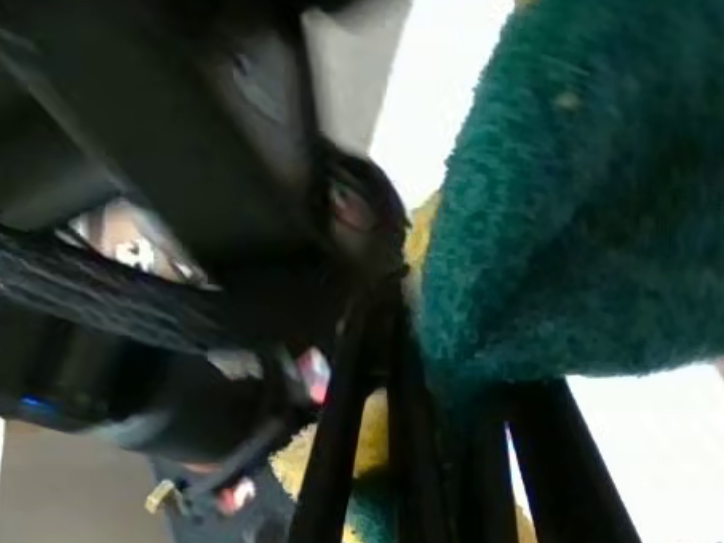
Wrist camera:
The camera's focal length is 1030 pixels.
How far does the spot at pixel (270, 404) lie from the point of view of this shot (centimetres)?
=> Somewhere near 54.5cm.
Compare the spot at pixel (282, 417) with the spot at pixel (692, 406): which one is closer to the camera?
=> The spot at pixel (692, 406) is nearer.
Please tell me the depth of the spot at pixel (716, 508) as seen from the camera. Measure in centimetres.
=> The depth is 31.2cm.
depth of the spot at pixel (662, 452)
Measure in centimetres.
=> Depth: 33.1cm.
